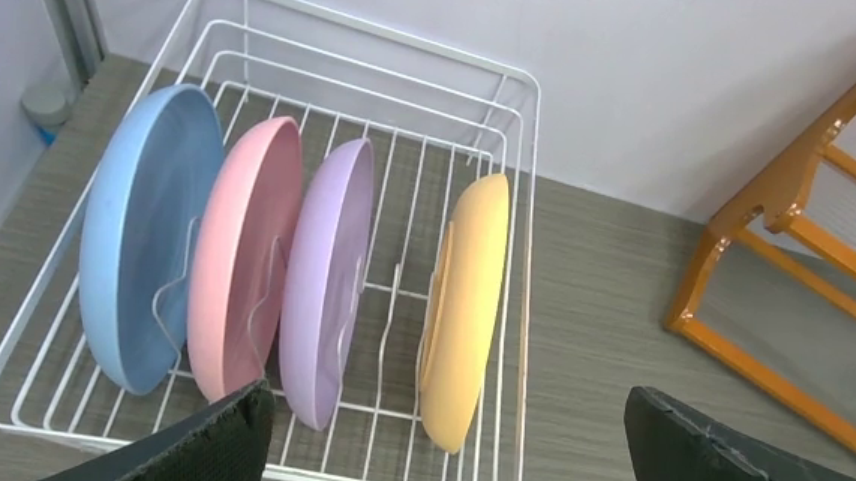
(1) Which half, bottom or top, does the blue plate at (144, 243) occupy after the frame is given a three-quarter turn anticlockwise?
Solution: Top.
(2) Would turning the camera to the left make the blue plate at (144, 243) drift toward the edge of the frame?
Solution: No.
